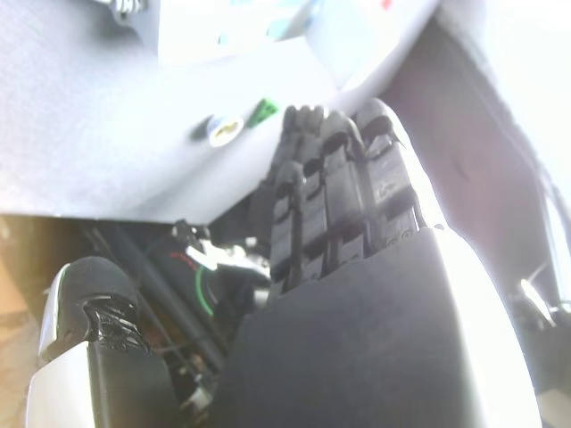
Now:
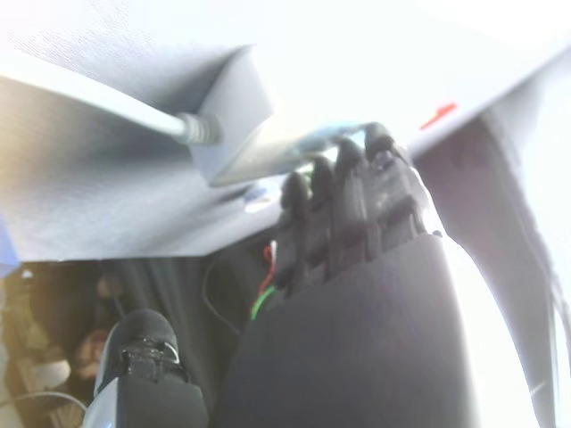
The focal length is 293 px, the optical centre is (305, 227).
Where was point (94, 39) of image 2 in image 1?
out of view
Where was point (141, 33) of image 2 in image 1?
out of view
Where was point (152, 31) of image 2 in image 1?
out of view
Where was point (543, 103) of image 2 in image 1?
out of view
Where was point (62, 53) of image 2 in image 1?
out of view
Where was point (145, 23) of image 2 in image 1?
out of view
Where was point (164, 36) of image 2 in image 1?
out of view
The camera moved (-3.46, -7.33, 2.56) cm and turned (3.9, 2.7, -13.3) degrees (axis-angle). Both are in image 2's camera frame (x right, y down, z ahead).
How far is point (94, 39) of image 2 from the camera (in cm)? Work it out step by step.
In image 1: out of view, so can't triangulate
Estimated depth ~ 7.9 cm
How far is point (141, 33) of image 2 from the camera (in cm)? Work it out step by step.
In image 1: out of view, so can't triangulate
Estimated depth ~ 8.4 cm
